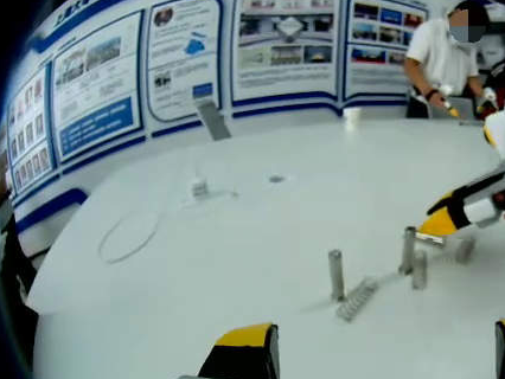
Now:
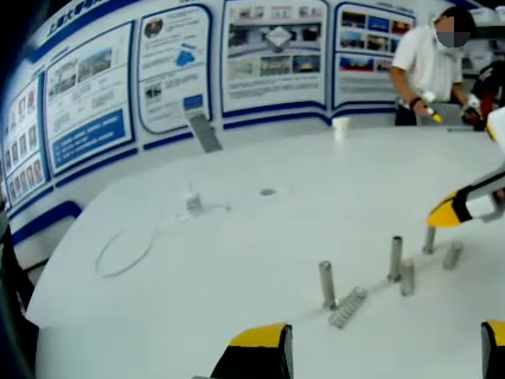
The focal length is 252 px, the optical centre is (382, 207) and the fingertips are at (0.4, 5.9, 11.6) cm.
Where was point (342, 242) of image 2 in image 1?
[351, 231]
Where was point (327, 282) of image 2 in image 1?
[337, 272]
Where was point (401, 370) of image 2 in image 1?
[410, 365]
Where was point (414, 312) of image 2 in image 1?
[424, 306]
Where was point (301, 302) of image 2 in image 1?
[308, 293]
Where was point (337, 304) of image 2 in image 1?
[345, 296]
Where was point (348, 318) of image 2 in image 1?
[356, 310]
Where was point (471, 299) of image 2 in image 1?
[483, 294]
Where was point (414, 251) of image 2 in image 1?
[425, 244]
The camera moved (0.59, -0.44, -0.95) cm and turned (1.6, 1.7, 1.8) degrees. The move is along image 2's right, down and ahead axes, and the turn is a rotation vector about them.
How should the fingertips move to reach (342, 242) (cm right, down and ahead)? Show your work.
Same point in image 1: (351, 231)
Lens distortion: small
With the camera's turn undone = (351, 231) rotated by (-1.6, -1.7, -1.8) degrees = (344, 239)
Parallax in y = 239 - 242 = -3 px, too small to triangulate
Depth ~ 35.7 cm
Right of the camera = (x - centre x) * depth / focal length = (342 - 382) * 35.7 / 252 = -5.7 cm
Down from the camera = (y - centre y) * depth / focal length = (242 - 207) * 35.7 / 252 = 5.0 cm
Offset = (right, down, depth) - fingertips = (-5.7, 5.0, 35.7) - (0.4, 5.9, 11.6) = (-6.1, -0.9, 24.1) cm
Between the fingers? no
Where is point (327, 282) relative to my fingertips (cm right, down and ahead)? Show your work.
Same point in image 1: (337, 272)
Lens distortion: small
With the camera's turn undone = (337, 272) rotated by (-1.6, -1.7, -1.8) degrees = (331, 281)
Parallax in x = 331 - 327 = 4 px, too small to triangulate
Depth ~ 22.7 cm
Right of the camera ~ -5.2 cm
Down from the camera ~ 7.1 cm
Offset = (right, down, depth) - fingertips = (-5.2, 7.1, 22.7) - (0.4, 5.9, 11.6) = (-5.6, 1.2, 11.1) cm
Between the fingers? no
